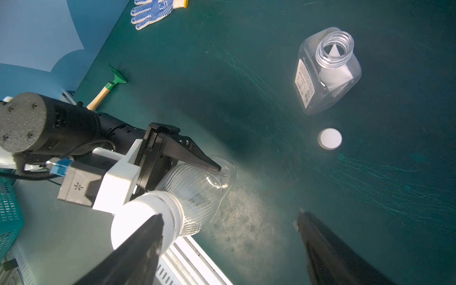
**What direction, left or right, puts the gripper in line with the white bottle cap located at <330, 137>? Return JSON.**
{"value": "right"}

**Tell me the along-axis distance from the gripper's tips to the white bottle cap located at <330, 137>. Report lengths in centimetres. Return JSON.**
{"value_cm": 22}

